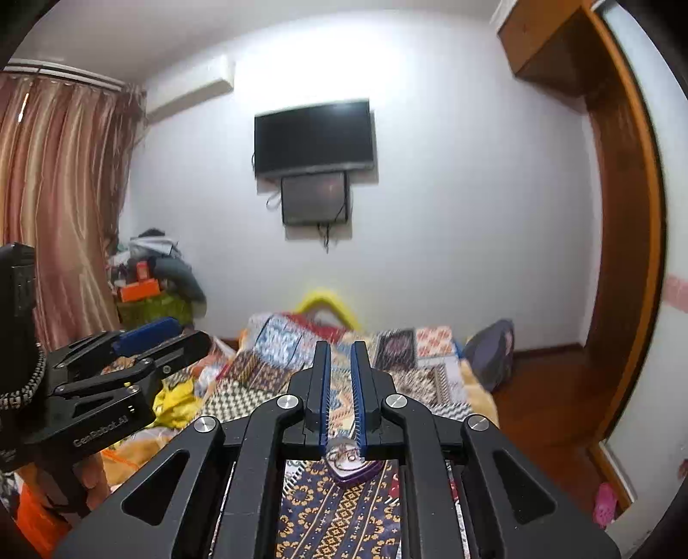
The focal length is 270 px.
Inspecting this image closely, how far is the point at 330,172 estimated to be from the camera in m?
1.447

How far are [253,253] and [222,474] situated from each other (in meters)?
1.751

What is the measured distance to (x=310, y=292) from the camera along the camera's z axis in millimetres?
1705

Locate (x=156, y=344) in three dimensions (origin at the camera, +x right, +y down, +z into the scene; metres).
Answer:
(-0.138, 0.046, 0.167)

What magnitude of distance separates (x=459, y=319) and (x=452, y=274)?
1.006 ft

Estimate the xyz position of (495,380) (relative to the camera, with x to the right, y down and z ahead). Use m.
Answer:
(0.940, 0.563, 1.280)

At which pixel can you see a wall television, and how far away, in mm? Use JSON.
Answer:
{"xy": [313, 137], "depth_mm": 1408}

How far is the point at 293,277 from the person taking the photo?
1.703 meters

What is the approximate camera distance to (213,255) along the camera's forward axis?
1.757 metres

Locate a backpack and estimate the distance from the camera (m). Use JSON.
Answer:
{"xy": [490, 348], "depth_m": 1.322}

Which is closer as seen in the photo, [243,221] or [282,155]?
[282,155]

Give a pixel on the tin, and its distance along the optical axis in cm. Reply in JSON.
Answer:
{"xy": [351, 468], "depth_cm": 34.8}

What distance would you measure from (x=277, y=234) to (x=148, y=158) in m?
1.436

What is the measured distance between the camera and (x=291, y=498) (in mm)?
306

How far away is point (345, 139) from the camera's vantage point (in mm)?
1387

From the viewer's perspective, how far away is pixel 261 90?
1.430 metres

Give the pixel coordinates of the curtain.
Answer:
[56, 193]

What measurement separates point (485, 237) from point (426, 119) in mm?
817

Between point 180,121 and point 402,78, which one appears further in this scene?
point 180,121

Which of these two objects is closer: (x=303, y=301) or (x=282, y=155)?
(x=282, y=155)

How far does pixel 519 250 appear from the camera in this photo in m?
1.421
